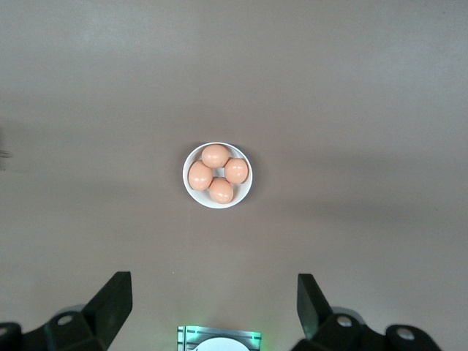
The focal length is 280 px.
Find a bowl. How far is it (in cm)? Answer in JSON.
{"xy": [202, 197], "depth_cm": 50.2}
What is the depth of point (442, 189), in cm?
52.2
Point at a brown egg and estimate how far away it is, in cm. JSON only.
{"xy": [221, 191], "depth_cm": 48.7}
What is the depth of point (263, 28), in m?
0.448
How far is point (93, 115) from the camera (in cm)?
50.5
